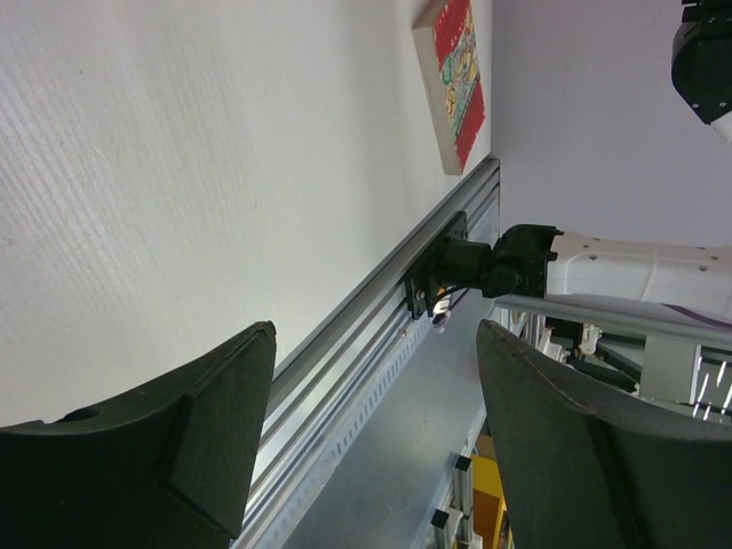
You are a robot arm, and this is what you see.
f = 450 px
Can you tell how far the point at (x=136, y=378) is from the camera?
A. 82 mm B. 414 mm C. 241 mm D. 141 mm
Answer:
C.
closer one? the point at (x=143, y=95) / the point at (x=694, y=341)
A. the point at (x=694, y=341) B. the point at (x=143, y=95)
Answer:
B.
Find the distance between the point at (x=336, y=398) and the camera.
A. 2213 mm B. 743 mm C. 1283 mm D. 431 mm
Answer:
D.
How much is the distance from the point at (x=561, y=220) to the point at (x=261, y=378)?
A. 3052 mm B. 802 mm C. 5954 mm D. 1565 mm
Answer:
B.
From where this photo was taken, how far away is the point at (x=233, y=145)?
A. 275 mm B. 463 mm C. 781 mm
Answer:
A.
Find the distance between the point at (x=336, y=398) and the point at (x=136, y=378).
A. 221 mm B. 153 mm
Answer:
A.
How far does the point at (x=561, y=220) lie from the point of view of this shot?
A. 521 mm B. 329 mm C. 824 mm
Answer:
C.
Estimate the distance from the camera to the point at (x=261, y=378).
A. 132 mm B. 261 mm
Answer:
A.
